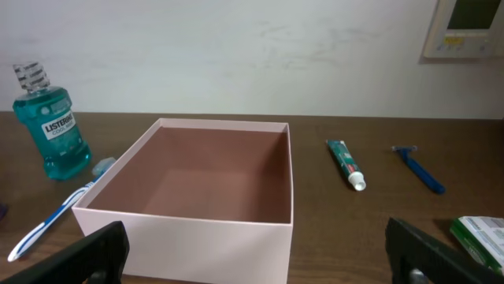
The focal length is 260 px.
**Question:** Told to pick the object farther left in the photo, which should the robot choose: the blue bottle seen at (x=41, y=106) or the toothpaste tube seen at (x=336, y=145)?
**Answer:** the blue bottle

**Question:** To tow the toothpaste tube closer to the centre of the photo, which side of it should the rope be tied to, right or left?
**Answer:** left

